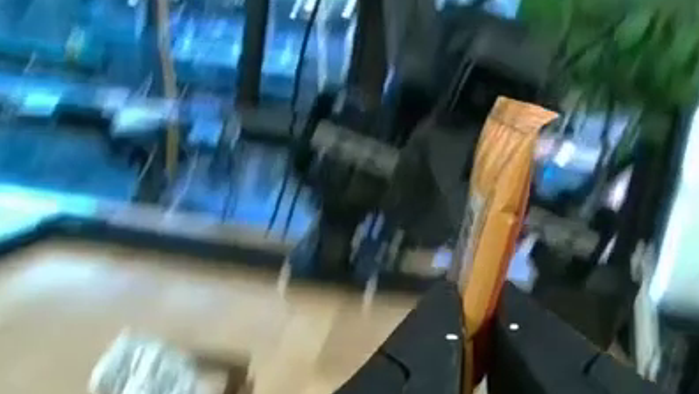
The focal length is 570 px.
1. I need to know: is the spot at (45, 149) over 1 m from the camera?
Yes
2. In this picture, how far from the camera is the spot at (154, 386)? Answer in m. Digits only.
0.347
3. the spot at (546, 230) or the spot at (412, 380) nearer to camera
spot at (412, 380)
